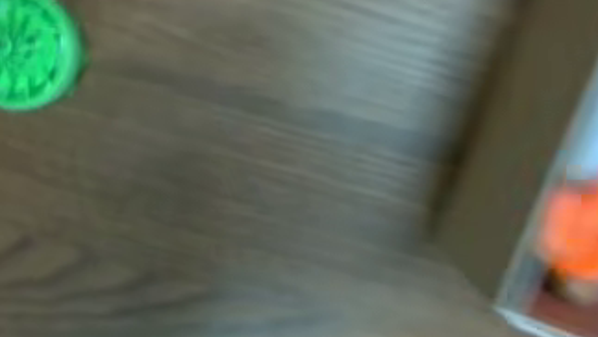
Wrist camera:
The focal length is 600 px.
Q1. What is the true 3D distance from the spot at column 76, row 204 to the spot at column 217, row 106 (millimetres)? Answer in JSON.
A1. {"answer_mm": 80}

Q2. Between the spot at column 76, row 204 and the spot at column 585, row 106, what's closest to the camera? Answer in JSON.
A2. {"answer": "spot at column 585, row 106"}

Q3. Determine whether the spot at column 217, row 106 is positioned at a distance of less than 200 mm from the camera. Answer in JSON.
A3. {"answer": false}

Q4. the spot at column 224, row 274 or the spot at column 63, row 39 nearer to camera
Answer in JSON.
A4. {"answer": "spot at column 63, row 39"}

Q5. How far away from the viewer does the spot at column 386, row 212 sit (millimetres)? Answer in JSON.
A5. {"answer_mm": 272}

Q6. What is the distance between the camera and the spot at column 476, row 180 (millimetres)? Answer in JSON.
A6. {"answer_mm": 249}

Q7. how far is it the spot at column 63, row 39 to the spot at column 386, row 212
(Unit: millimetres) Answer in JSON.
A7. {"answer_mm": 155}

